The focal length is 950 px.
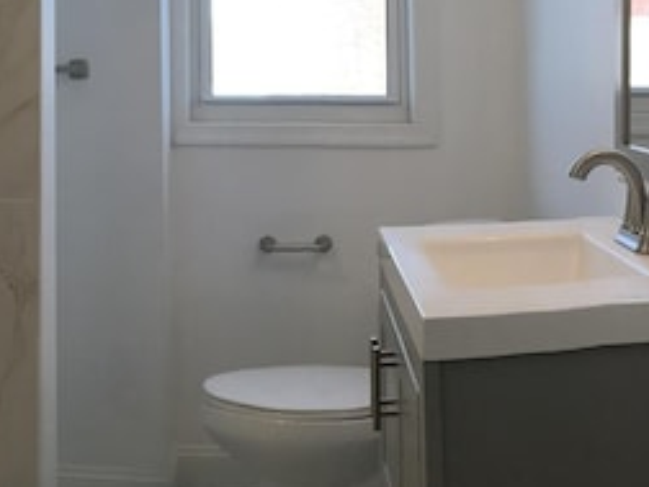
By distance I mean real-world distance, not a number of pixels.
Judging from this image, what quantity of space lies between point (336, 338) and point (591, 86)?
114 cm

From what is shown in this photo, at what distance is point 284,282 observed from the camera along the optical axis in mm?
2883

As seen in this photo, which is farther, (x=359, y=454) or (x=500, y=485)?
(x=359, y=454)

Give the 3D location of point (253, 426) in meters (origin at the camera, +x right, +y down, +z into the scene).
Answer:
(-0.16, 0.41, 2.21)

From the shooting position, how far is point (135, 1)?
258 cm

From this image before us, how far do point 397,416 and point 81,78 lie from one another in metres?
1.50

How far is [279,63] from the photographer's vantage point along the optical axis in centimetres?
291

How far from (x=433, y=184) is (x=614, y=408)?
164 cm

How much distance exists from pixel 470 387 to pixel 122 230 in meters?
1.64

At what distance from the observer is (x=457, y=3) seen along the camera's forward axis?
279 cm

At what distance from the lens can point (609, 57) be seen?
2013 millimetres

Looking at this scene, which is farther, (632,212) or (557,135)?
(557,135)

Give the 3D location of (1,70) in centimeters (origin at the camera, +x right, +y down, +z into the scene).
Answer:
(-66, -35, 189)

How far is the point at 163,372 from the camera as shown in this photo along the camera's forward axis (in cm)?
272

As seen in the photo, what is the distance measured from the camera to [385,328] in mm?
1746

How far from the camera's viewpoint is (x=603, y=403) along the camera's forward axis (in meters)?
1.26

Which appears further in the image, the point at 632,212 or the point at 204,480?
the point at 204,480

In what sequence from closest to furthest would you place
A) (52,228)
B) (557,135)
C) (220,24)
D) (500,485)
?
(500,485)
(52,228)
(557,135)
(220,24)

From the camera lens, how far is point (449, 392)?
3.97ft

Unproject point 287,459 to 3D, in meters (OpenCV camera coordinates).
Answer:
(-0.09, 0.48, 2.20)

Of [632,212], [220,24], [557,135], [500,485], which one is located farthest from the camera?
[220,24]

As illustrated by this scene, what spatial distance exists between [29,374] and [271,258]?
1.04 meters

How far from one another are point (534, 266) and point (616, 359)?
549 mm
